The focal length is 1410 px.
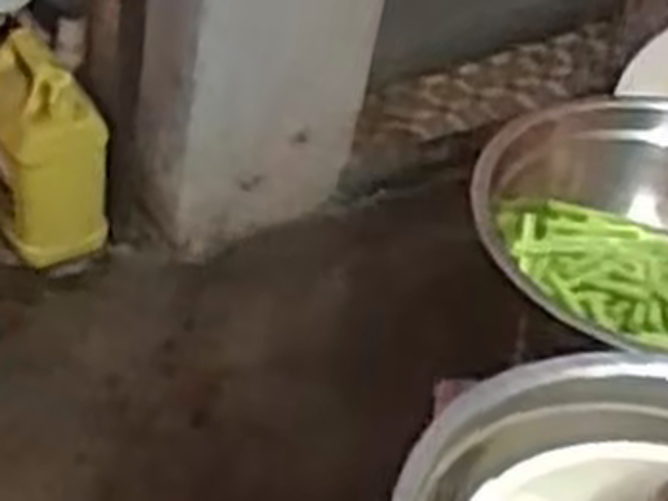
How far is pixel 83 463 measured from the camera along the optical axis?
1792mm

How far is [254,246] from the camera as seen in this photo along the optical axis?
81.23 inches

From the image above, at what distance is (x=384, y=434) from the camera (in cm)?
179.9

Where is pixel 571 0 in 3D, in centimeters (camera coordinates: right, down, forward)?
(37.3, -40.3, 241.6)

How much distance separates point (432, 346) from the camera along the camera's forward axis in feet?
6.172

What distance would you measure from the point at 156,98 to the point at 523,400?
1296 mm

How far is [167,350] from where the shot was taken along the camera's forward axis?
6.307 ft

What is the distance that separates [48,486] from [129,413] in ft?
0.511

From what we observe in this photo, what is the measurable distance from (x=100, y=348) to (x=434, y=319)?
1.470ft

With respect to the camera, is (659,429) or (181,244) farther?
(181,244)

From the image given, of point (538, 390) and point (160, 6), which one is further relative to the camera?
point (160, 6)

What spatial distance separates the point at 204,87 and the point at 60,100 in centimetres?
20.8

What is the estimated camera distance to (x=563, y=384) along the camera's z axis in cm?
76.1

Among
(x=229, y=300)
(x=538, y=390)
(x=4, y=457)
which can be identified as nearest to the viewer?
(x=538, y=390)

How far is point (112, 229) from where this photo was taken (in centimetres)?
210.2

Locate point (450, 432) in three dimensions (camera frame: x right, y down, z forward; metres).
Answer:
(0.055, 0.089, 0.709)

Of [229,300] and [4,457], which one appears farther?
[229,300]

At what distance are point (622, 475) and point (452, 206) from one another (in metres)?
1.293

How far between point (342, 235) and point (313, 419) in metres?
0.352

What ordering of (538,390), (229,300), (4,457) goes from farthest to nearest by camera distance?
(229,300) → (4,457) → (538,390)

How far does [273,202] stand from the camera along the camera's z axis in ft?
6.886

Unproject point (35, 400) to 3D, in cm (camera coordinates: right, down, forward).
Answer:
(-39.8, 20.1, 185.9)

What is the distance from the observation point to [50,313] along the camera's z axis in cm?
195.0
